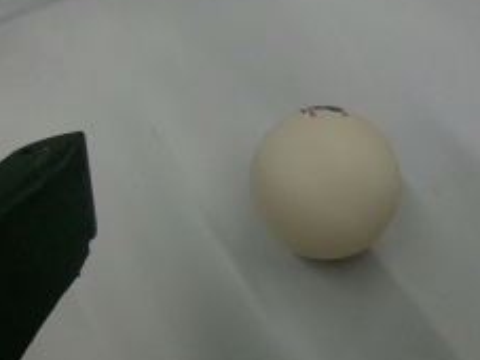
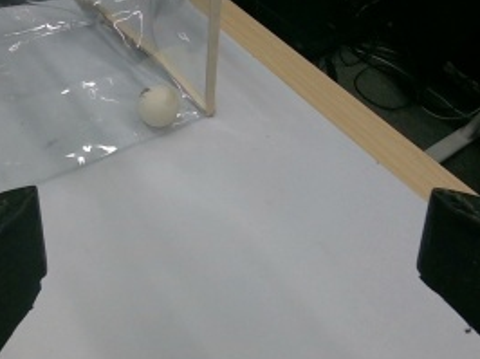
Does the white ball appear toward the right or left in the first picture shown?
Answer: Right
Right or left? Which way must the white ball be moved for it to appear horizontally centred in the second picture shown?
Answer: Right
